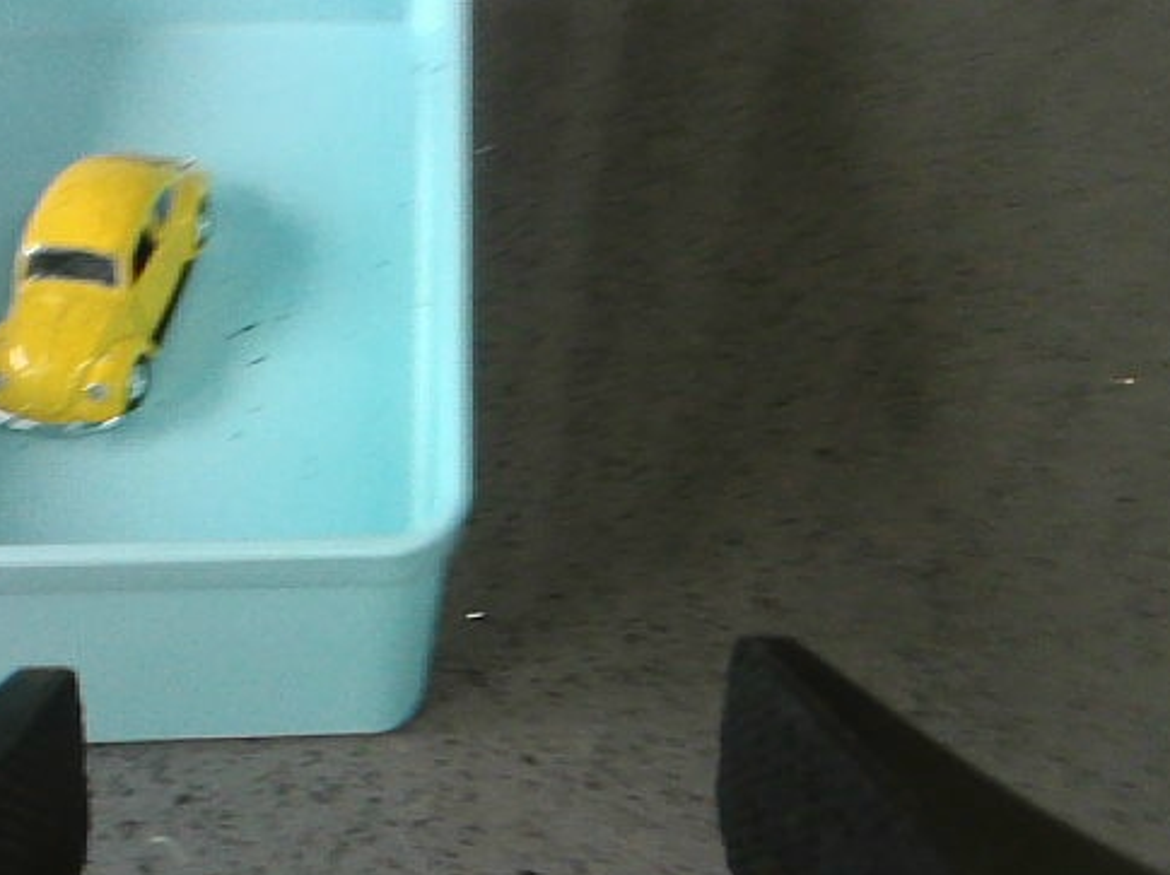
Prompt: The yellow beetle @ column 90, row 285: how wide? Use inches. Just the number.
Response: 1.8

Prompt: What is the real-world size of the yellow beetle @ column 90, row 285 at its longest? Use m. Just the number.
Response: 0.092

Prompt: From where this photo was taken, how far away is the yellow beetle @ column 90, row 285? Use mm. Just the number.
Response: 347

